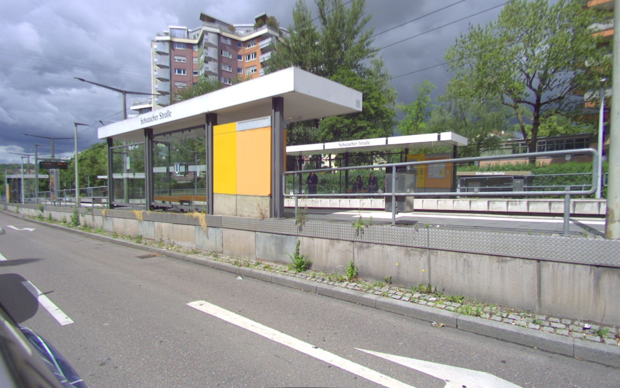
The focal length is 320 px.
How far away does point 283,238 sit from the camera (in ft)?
19.8

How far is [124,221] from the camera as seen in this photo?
449 inches

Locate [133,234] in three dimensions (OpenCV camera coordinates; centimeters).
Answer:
(-580, 136, 1088)

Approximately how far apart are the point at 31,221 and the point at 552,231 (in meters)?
26.3

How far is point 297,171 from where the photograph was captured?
19.5ft

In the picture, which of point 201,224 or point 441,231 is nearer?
point 441,231

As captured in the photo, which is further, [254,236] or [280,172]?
[254,236]

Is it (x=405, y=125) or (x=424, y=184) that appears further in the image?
(x=405, y=125)

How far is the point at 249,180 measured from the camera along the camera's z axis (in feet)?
22.3

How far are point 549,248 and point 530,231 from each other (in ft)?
0.98

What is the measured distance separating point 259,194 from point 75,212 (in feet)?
43.8

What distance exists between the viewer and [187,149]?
2368 inches

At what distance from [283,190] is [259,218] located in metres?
0.81

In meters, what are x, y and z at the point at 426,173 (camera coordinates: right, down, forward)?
(5.70, -0.91, 15.13)

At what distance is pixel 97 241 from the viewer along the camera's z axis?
11.1 meters

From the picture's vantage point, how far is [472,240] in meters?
3.91

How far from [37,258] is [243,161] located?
19.2 feet

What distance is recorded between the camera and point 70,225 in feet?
51.8

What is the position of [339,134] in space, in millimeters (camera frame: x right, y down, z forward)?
(3956, -6587, 37479)

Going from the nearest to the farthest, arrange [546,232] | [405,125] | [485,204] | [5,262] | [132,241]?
[546,232] < [5,262] < [132,241] < [485,204] < [405,125]

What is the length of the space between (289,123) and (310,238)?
2493 millimetres

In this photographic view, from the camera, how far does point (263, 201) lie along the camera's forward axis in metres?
6.51

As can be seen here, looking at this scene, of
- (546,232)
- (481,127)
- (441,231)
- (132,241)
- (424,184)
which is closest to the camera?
(546,232)
